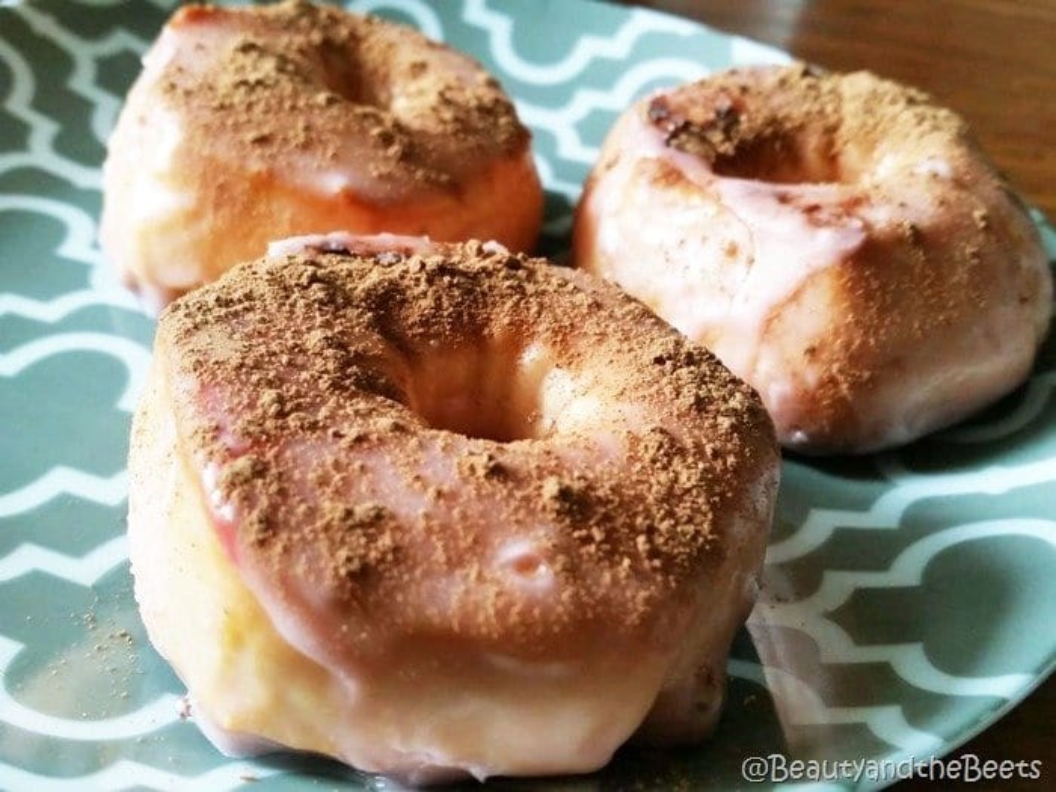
(1) How far should the jaws open to grab the doughnut located at (441, 512)?
Solution: Roughly 7.8 cm
